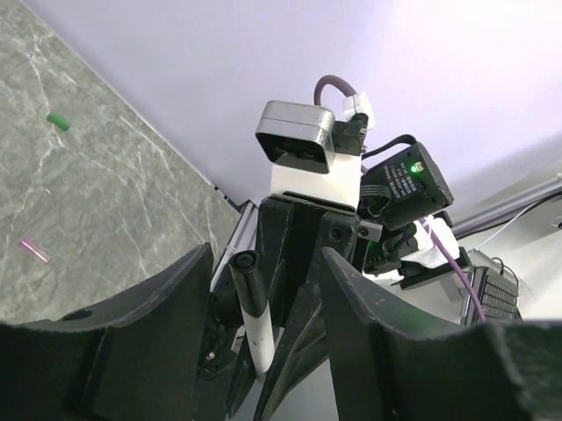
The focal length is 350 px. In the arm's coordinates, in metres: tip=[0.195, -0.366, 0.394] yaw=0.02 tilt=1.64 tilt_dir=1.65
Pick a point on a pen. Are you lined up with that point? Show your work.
Pen: pixel (255, 329)
Spot straight below the gripper: (2, 415)
Offset right in the image ≈ 0.021 m
Offset up in the image ≈ -0.017 m (as if seen from straight overhead; perspective puts the point's pixel above the landing spot)
Image right, in the arm's axes = (cos(yaw), sin(yaw)) = (cos(0.02), sin(0.02)) = (1.000, 0.020)
Image up, in the arm's axes = (-sin(yaw), cos(yaw)) = (-0.020, 1.000)
Move = offset right × image right + offset up × image up = 0.021 × (1.000, 0.020) + (-0.017) × (-0.020, 1.000) = (0.021, -0.017) m
New position = tip + move = (0.195, -0.366) + (0.021, -0.017) = (0.216, -0.383) m
Length of the move = √(0.021² + (-0.017)²) = 0.027 m
Lined up (within 0.02 m)? 0.027 ≥ 0.02, so no
